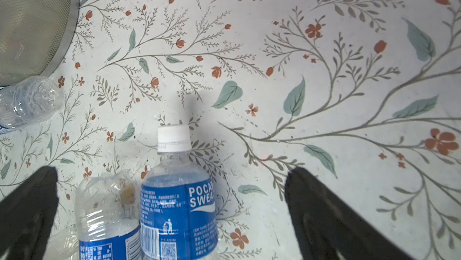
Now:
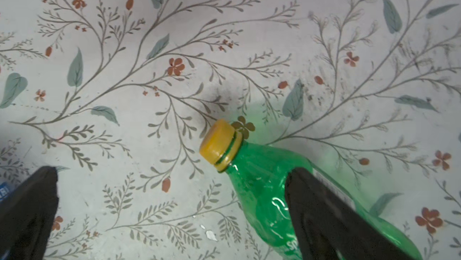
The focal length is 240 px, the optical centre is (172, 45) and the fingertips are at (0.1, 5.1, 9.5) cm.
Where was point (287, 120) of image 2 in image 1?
out of view
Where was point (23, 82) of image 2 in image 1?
[238, 92]
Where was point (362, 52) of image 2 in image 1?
out of view
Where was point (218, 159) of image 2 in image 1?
out of view
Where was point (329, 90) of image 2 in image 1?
out of view
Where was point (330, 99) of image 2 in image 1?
out of view
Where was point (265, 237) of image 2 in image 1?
out of view
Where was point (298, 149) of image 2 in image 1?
out of view
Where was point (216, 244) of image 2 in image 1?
out of view
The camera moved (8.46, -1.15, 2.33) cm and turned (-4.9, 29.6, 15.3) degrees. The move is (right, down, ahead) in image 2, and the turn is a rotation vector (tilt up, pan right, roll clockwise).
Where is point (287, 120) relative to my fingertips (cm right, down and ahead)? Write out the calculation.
In image 1: out of view, so can't triangulate
Depth by eye ≈ 21.0 cm
Right of the camera ≈ 10.0 cm
Down from the camera ≈ 6.1 cm
Offset = (right, down, depth) − fingertips = (10.0, 6.1, 21.0) − (0.1, 5.1, 9.5) = (9.9, 1.0, 11.5) cm
Between the fingers? no
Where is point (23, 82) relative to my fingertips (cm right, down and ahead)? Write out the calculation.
In image 1: (238, 92)
Lens distortion: small
With the camera's turn undone = (238, 92) rotated by (4.9, -29.6, -15.3) degrees = (120, 68)
Parallax in x = 120 − 23 = 97 px
Pixels from centre = 120 − 172 = -52 px
Depth = (focal length × move right − pixels from centre × move ahead) ÷ parallax = (240 × 8.46 − (-52) × 2.33) ÷ 97 = (2030.4 − (-121.16)) ÷ 97 = 2151.56 ÷ 97 = 22.2 cm
Right of the camera ≈ -13.9 cm
Down from the camera ≈ 3.2 cm
Offset = (right, down, depth) − fingertips = (-13.9, 3.2, 22.2) − (0.1, 5.1, 9.5) = (-14.0, -1.9, 12.7) cm
Between the fingers? no
